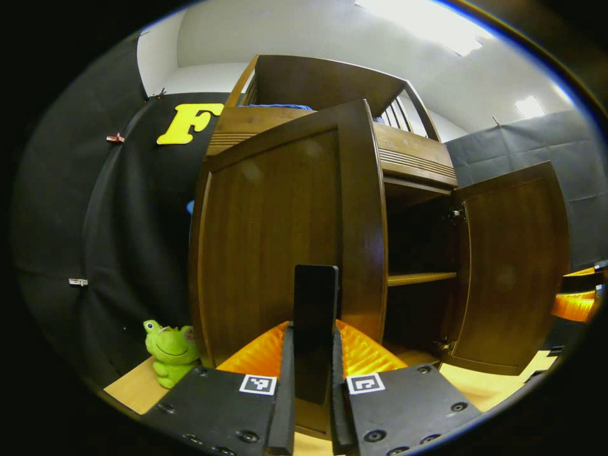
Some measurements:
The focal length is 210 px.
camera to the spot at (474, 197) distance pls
It's 333 millimeters away.
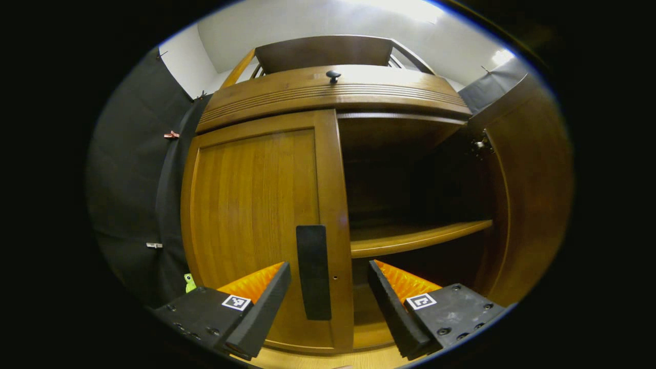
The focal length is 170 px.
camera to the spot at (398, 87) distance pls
It's 236 millimeters away.
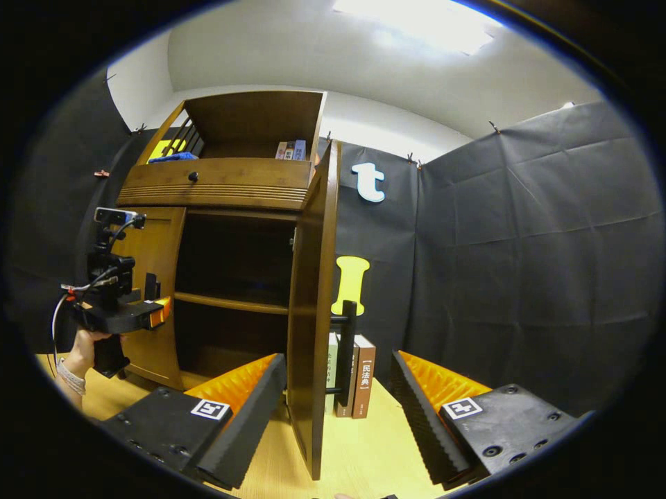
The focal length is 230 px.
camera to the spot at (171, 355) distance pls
It's 370 millimeters away.
